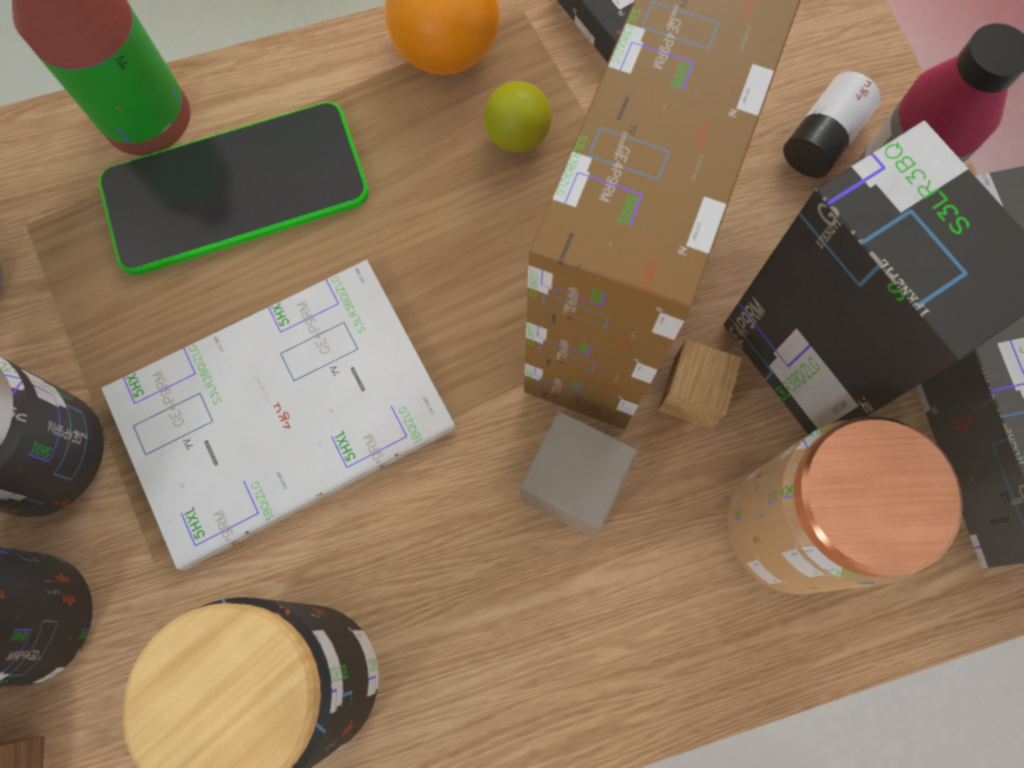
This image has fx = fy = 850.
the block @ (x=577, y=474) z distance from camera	44.5 cm
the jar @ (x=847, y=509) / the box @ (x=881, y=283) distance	9.6 cm
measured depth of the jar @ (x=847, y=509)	35.9 cm
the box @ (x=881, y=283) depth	35.4 cm
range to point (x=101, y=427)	49.5 cm
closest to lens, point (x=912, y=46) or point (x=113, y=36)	point (x=113, y=36)
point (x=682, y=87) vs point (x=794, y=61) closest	point (x=682, y=87)
